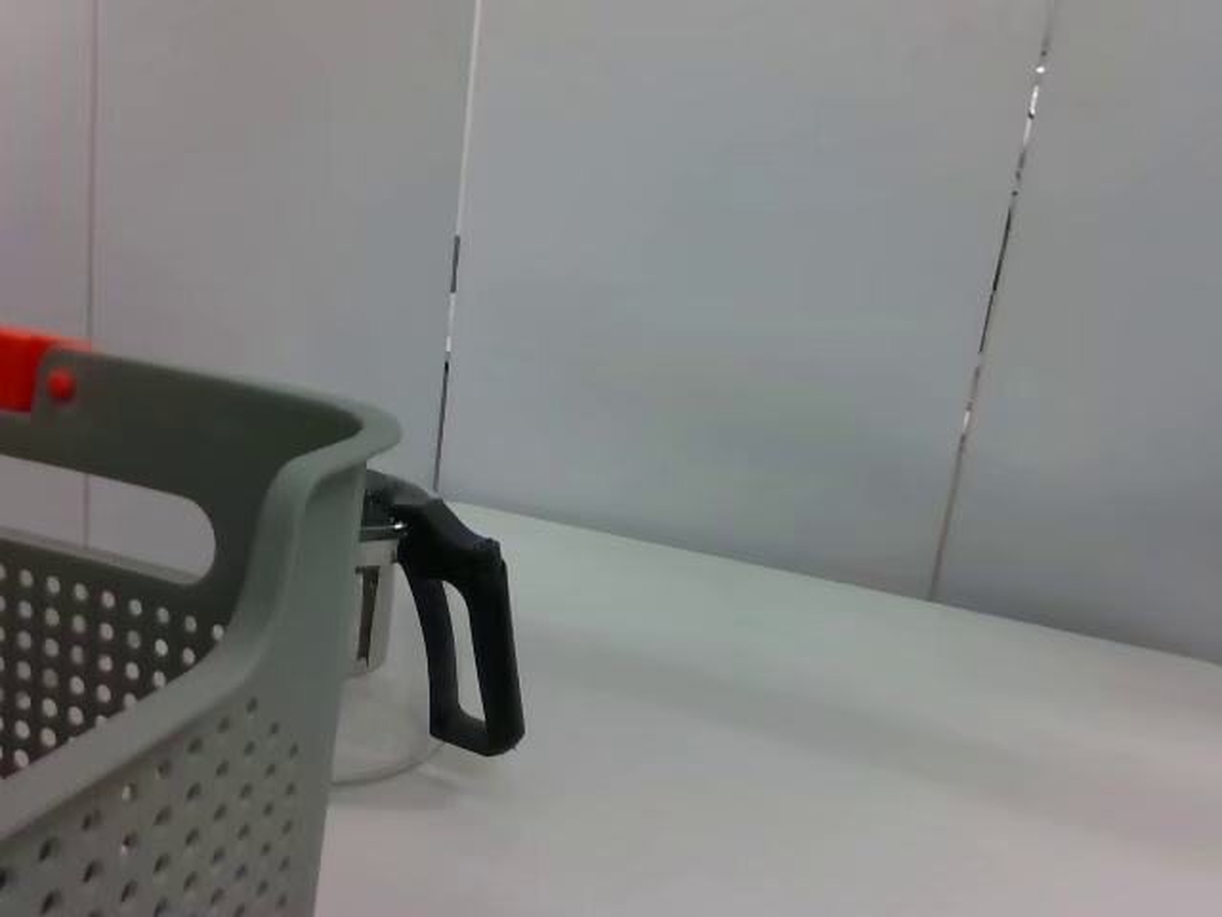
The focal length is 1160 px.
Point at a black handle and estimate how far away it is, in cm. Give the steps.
Pixel: (440, 549)
Edges: (440, 499), (487, 755)
Size in the image = sqrt((487 - 440)**2 + (755 - 499)**2) = 260 px
True size ~ 11.1 cm
Depth = focal length * true size / size in the image = 1160 * 11.1 / 260 = 49.5 cm
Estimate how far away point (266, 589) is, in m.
0.239
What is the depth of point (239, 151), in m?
0.605
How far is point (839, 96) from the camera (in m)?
0.788
